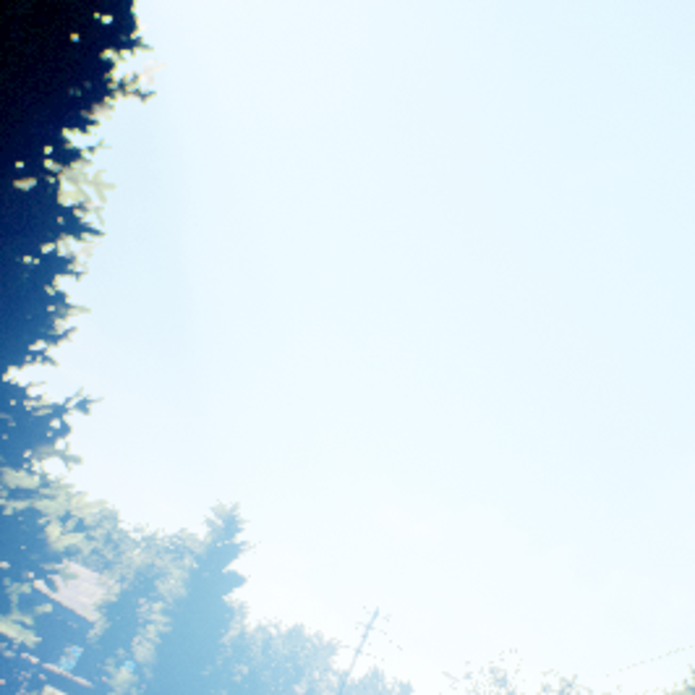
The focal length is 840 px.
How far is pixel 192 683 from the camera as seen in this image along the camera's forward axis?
104ft

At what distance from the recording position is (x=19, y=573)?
10743 mm

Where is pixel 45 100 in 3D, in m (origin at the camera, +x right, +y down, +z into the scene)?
(-4.47, -3.43, 14.04)

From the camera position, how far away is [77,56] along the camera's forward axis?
14.2 metres

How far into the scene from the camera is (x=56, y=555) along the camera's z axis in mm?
10847

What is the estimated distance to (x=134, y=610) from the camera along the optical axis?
38.5 metres

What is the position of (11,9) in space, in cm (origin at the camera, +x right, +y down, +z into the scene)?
(-489, -469, 1416)

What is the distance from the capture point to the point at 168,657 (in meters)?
31.8

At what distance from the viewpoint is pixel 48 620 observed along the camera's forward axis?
5699 cm

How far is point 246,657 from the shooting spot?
38316mm

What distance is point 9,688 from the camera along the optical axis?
79.9 feet
